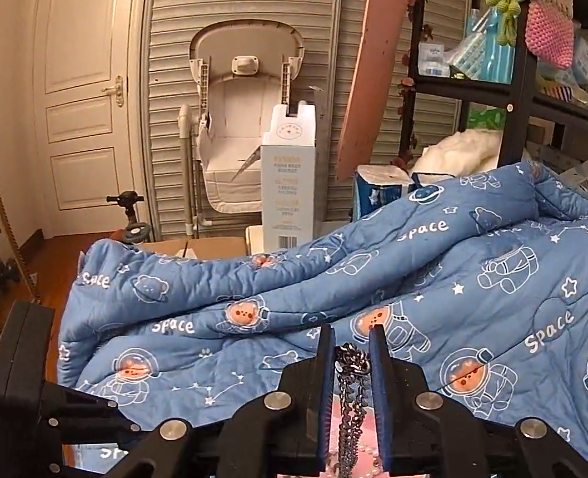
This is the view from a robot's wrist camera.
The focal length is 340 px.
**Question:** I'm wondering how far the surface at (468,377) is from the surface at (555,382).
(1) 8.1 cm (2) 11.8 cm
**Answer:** (2) 11.8 cm

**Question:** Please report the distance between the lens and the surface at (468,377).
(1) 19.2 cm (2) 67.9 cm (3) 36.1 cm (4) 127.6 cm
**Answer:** (3) 36.1 cm

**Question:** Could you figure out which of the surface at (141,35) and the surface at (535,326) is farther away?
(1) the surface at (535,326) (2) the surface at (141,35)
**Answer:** (2) the surface at (141,35)

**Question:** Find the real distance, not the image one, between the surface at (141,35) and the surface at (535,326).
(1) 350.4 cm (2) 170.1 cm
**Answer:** (2) 170.1 cm

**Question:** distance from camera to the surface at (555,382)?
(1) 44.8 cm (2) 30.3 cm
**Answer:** (2) 30.3 cm

